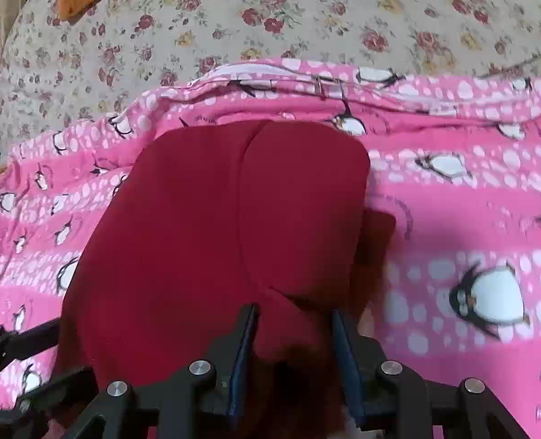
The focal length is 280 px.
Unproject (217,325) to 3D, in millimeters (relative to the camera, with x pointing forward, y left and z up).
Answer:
(123, 26, -49)

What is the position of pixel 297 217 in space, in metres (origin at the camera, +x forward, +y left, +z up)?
(0.138, -0.013, 0.001)

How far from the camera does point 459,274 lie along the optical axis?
5.66 inches

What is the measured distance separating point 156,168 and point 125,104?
251 mm

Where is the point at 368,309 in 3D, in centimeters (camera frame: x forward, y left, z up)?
(14.9, -5.7, -5.2)

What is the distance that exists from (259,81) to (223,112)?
61 mm

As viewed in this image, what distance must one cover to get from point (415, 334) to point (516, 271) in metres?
0.087

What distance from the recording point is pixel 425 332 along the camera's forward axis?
0.421 ft

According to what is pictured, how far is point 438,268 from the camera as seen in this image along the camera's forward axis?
15.2 centimetres

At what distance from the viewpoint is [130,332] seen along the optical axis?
12.5cm

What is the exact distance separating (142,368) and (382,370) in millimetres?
112

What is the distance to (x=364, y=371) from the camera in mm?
70

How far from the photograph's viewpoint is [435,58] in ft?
0.774

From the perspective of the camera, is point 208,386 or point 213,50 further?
point 213,50

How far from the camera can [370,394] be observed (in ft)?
0.206

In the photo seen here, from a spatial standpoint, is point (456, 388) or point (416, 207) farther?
point (416, 207)

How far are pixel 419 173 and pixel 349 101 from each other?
107mm

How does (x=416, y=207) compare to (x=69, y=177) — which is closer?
(x=416, y=207)

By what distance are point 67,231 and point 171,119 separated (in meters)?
0.219

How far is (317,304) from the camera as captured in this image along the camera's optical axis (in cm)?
11.7

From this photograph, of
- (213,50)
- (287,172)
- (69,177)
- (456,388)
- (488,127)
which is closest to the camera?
(456,388)

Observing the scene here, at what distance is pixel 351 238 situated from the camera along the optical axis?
135 millimetres

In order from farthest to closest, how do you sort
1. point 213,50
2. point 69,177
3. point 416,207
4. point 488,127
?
point 69,177
point 213,50
point 488,127
point 416,207
